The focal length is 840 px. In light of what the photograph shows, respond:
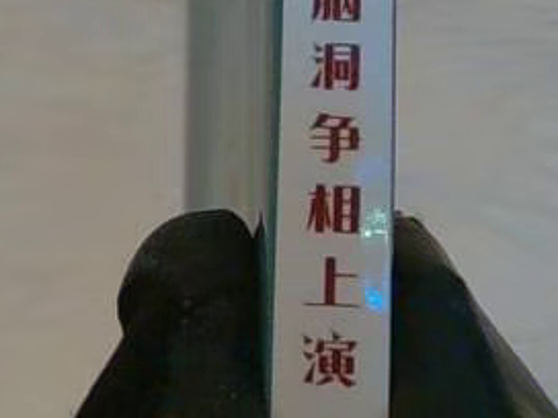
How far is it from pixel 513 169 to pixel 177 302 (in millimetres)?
400

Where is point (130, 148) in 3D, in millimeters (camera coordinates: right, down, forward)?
(-87, -34, 483)

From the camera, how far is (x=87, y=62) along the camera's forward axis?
0.562 metres

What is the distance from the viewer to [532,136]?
0.471 m

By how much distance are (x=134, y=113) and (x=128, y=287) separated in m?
0.439

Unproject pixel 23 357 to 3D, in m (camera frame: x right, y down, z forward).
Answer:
(-0.111, 0.065, 0.356)

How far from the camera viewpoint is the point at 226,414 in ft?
0.204

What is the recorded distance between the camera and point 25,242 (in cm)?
41.9

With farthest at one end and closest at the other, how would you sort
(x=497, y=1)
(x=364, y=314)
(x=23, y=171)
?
(x=497, y=1) > (x=23, y=171) > (x=364, y=314)

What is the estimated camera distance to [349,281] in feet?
0.219

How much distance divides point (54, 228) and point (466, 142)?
0.750ft

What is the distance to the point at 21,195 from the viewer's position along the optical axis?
0.452 metres

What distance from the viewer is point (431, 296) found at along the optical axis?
0.239 ft

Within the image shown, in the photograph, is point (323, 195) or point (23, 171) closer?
point (323, 195)

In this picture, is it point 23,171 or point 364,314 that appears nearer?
point 364,314

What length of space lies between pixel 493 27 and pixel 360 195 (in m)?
0.528

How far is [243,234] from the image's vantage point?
0.085 meters

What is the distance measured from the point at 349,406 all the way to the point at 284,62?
28 mm

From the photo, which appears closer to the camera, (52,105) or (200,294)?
(200,294)

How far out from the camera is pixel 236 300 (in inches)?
2.91

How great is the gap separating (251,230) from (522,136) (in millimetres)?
408

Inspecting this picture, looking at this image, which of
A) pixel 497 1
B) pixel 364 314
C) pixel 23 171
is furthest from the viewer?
pixel 497 1

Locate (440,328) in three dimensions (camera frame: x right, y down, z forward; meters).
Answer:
(0.013, 0.010, 0.069)
